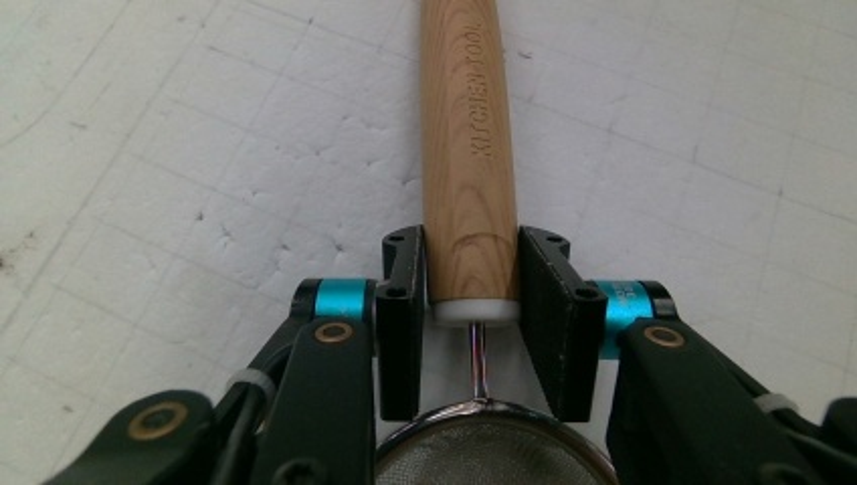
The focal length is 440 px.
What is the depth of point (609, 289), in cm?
7.5
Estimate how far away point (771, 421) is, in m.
0.05
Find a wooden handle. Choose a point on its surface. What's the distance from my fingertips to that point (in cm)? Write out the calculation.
Where the fingertips would meet: pixel (466, 271), depth ≈ 11.4 cm
Wooden handle: pixel (467, 178), depth ≈ 8.9 cm
Forward = object depth − fingertip depth = 8.9 − 11.4 = -2.5 cm
Right of the fingertips ≈ -0.2 cm
Down from the fingertips ≈ -2.0 cm
Straight-line distance = √(forward² + right² + down²) = √((-2.5)² + (-0.2)² + (-2.0)²) = 3.2 cm
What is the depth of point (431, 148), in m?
0.09
